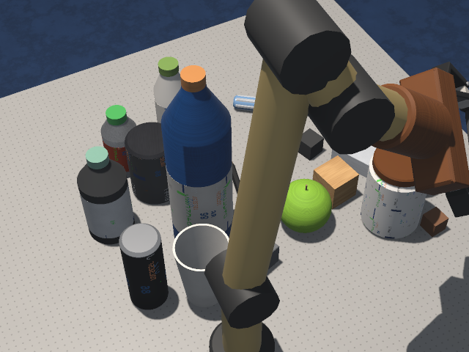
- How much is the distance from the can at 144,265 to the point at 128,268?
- ~27 mm
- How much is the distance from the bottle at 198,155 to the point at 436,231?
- ~396 mm
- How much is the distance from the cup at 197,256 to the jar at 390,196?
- ~277 mm
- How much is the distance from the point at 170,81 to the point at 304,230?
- ~294 mm
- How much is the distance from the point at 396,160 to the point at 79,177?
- ~433 mm
